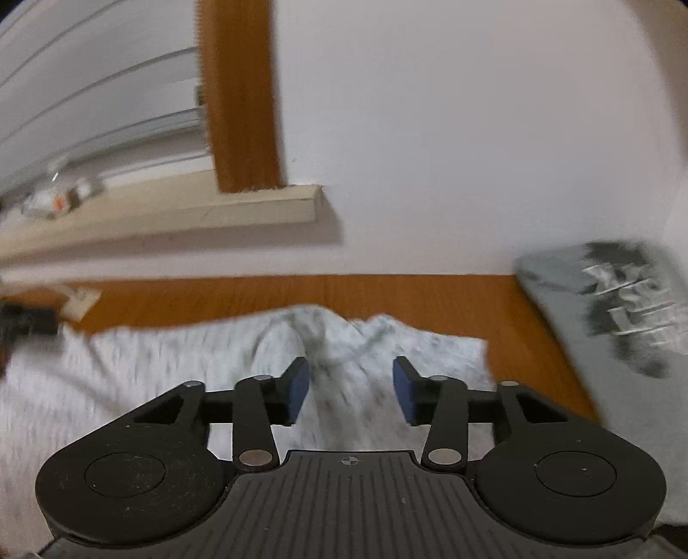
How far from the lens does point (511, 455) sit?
0.06m

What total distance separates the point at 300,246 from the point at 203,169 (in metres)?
0.20

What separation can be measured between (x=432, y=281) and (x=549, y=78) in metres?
0.28

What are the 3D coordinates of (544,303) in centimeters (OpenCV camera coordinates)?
(20.0, 1.0, 29.7)

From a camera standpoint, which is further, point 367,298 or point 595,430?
point 367,298

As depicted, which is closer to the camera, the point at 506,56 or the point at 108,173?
the point at 506,56

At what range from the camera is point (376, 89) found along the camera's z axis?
265 mm

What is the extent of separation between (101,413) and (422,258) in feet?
1.24

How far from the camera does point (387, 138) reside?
29.6cm

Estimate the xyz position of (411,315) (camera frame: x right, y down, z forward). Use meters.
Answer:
(0.060, 0.022, 0.324)

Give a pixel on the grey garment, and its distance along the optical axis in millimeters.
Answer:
(619, 310), 246 millimeters

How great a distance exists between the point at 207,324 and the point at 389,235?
21.9 centimetres

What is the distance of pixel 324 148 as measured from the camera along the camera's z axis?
0.30 metres

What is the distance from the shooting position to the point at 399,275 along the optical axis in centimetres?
38.0

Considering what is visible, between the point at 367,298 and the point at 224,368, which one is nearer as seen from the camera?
the point at 224,368

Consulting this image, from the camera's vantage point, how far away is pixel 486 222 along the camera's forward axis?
0.35m

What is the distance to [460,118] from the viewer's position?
0.922 feet

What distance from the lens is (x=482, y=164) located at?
31.0cm
